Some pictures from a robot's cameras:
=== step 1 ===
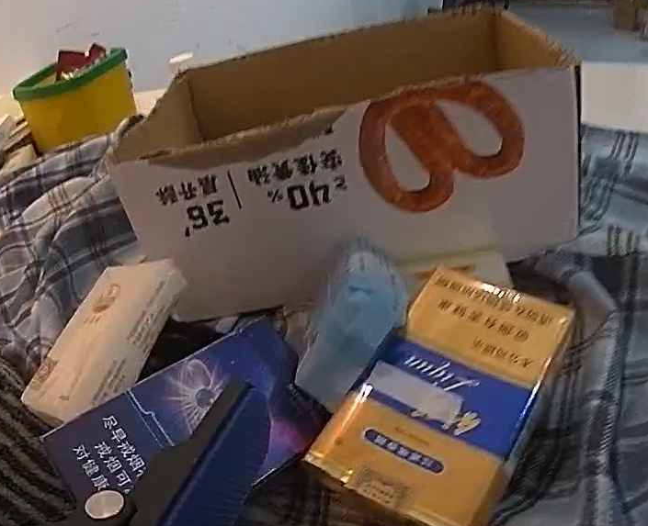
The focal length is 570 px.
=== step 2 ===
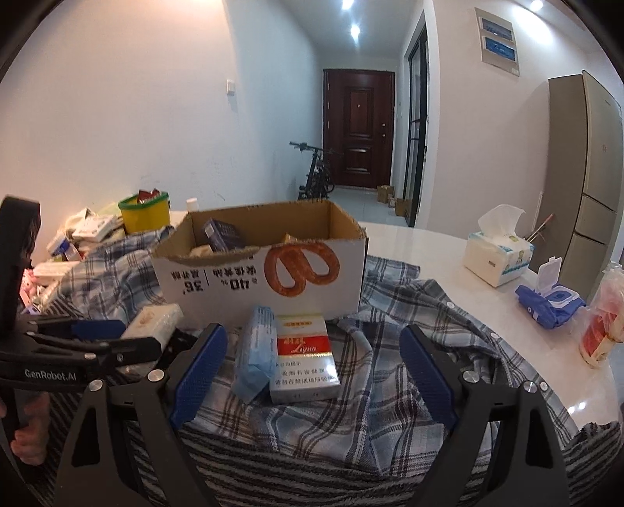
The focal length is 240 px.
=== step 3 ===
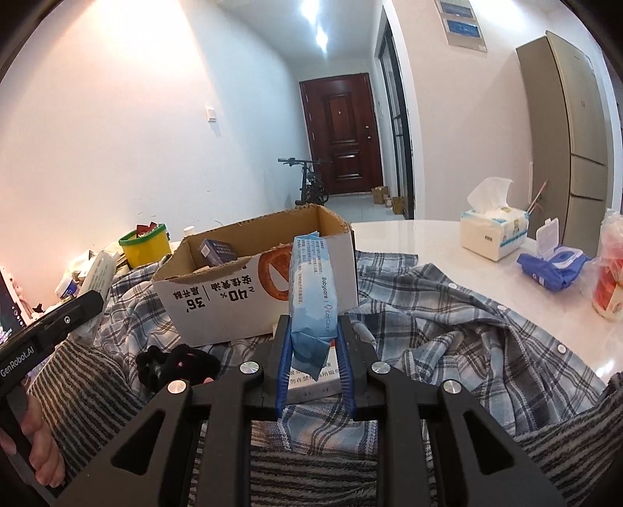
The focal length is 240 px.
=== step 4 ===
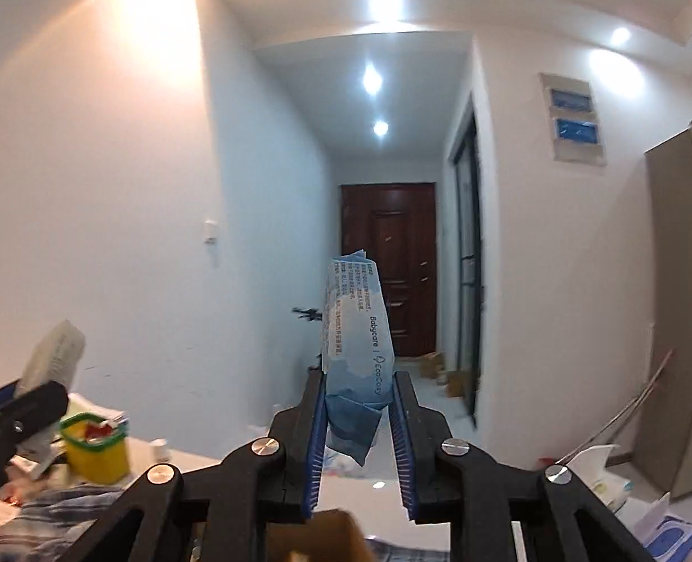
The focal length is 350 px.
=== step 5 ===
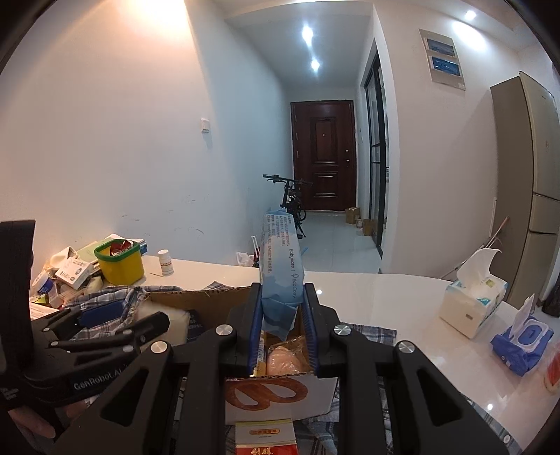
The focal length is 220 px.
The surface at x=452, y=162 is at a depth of 108 cm.
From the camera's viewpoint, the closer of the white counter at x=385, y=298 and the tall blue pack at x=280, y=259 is the tall blue pack.
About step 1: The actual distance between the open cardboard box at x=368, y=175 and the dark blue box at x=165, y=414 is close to 13 cm.
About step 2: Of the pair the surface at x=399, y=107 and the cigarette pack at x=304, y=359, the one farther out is the surface at x=399, y=107.
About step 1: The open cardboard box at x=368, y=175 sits 24 cm from the camera.
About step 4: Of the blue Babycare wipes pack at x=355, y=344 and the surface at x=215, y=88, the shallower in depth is the blue Babycare wipes pack at x=355, y=344.
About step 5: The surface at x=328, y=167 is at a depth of 384 cm.
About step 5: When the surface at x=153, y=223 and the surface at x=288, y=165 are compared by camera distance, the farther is the surface at x=288, y=165.
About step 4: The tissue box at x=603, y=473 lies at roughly 33 cm from the camera.
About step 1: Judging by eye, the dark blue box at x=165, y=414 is 18 cm from the camera.
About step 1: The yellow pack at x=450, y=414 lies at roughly 16 cm from the camera.
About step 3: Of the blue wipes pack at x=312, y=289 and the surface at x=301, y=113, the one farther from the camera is the surface at x=301, y=113.
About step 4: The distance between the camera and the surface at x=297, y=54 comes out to 175 cm.
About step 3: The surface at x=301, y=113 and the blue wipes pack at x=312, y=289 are 404 cm apart.
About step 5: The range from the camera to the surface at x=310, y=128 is 369 cm.
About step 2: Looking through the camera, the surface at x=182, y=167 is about 93 cm away.
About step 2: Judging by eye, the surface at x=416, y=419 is 14 cm from the camera.
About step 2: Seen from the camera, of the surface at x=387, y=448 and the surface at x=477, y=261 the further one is the surface at x=477, y=261.
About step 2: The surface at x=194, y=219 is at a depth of 31 cm.
